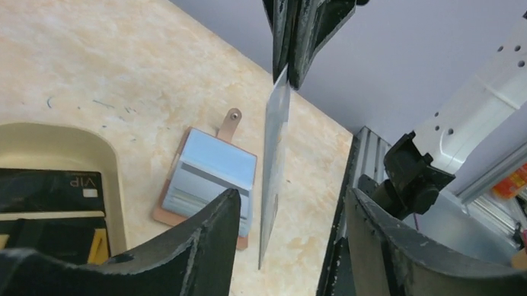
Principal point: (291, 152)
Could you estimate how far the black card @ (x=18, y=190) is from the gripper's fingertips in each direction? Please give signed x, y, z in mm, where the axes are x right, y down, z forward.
(-223, 12, 116)

